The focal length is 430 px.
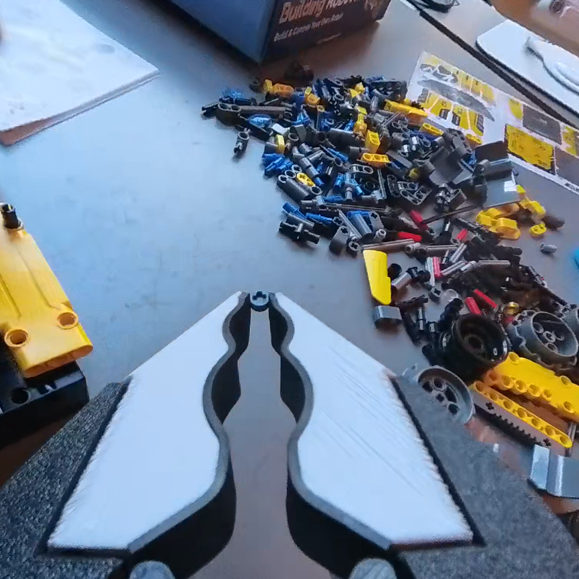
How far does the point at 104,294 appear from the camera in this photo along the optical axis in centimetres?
19.2

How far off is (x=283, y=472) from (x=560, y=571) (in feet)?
0.398

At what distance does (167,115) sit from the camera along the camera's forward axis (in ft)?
0.937

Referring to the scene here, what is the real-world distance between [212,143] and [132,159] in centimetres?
5.5

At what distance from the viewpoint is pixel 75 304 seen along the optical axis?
184 millimetres

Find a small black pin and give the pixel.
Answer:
(259, 299)

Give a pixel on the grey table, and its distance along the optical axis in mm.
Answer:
(140, 218), 226 mm

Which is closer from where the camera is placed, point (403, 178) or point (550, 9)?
point (403, 178)

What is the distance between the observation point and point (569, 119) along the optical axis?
498 millimetres

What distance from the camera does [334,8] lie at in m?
0.384

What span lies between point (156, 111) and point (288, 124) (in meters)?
0.089

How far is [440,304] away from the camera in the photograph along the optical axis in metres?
0.259

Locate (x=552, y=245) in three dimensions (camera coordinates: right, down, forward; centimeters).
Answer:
(18.7, -2.9, 32.5)

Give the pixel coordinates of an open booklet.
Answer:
(19,53)

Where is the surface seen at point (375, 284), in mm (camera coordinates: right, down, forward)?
(46, -1, 241)

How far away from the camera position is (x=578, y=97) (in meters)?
0.532

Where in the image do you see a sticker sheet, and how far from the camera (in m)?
(526,141), 0.431 m

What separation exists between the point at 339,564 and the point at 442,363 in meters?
0.172

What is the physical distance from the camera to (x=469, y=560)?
0.194 feet
